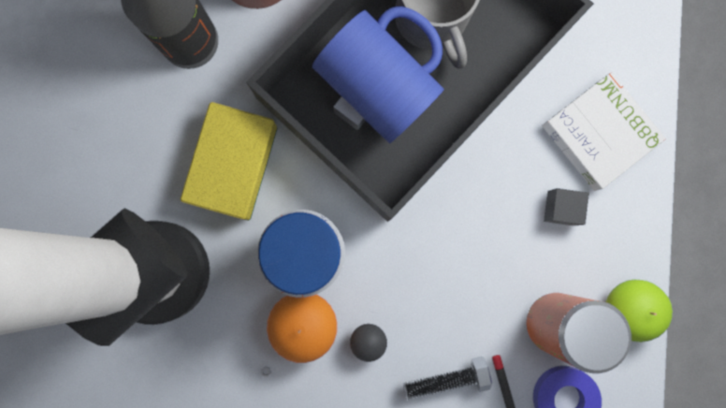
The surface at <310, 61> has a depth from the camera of 74.8 cm.
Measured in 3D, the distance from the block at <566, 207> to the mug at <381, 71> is 24.6 cm.
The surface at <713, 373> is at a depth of 161.1 cm.
